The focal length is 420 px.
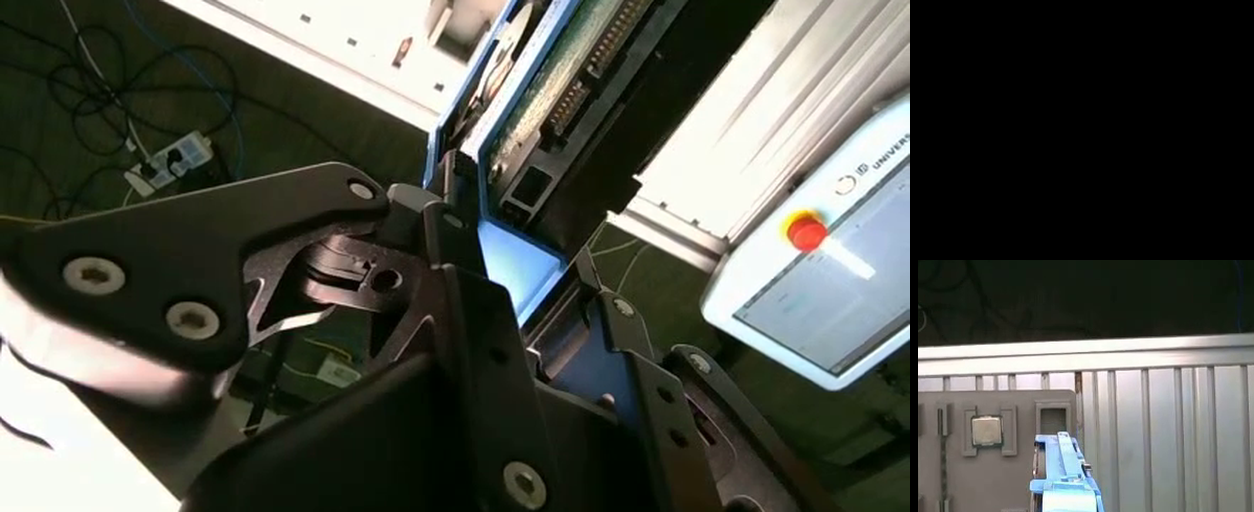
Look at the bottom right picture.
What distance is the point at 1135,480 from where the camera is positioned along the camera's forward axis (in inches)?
19.99

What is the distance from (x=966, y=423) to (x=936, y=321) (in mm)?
897

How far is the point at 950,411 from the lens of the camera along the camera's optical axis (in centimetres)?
47.0

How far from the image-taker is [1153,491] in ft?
1.673

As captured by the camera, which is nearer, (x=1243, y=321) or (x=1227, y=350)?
(x=1227, y=350)

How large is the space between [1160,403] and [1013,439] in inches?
7.04

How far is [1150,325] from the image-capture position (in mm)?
1336

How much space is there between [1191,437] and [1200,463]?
33 mm

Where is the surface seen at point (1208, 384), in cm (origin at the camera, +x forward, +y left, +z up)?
(51.3, -14.4, 0.3)

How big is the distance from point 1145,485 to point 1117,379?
131 mm

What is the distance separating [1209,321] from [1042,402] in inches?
39.86

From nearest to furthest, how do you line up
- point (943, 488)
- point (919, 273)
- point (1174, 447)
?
point (943, 488)
point (1174, 447)
point (919, 273)

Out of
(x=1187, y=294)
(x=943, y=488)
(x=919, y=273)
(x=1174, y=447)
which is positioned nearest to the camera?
(x=943, y=488)

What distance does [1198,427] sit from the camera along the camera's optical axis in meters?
0.513

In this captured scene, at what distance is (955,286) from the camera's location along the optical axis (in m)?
1.266

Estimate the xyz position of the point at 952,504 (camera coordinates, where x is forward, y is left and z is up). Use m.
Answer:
(0.474, 0.157, -0.139)

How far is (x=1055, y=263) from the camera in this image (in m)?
1.293

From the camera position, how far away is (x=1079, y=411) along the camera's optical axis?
50.1 cm

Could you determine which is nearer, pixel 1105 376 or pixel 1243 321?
pixel 1105 376

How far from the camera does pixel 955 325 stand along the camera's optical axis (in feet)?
4.166

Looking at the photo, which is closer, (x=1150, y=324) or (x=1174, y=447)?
(x=1174, y=447)

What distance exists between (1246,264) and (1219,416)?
1.009m

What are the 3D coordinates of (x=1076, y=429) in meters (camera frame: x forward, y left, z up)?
(0.479, 0.012, -0.049)
